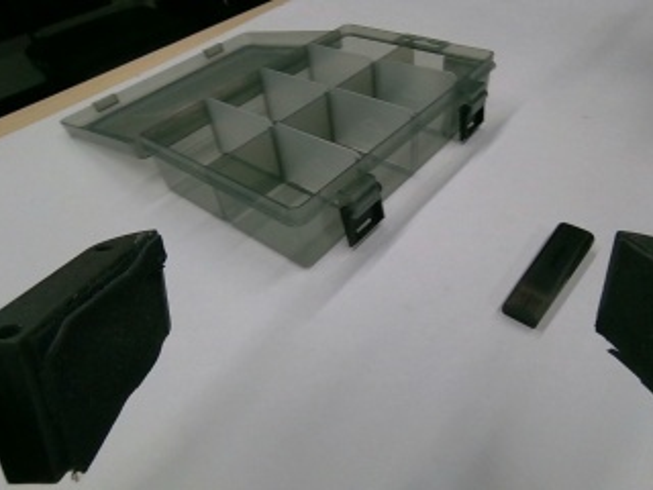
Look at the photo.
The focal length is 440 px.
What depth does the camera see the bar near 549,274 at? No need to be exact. 19 centimeters
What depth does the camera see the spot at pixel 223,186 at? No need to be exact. 23 centimeters
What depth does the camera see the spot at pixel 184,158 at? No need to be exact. 24 centimeters
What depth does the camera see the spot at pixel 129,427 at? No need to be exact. 18 centimeters
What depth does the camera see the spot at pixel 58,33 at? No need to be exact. 126 centimeters
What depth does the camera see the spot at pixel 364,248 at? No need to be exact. 23 centimeters
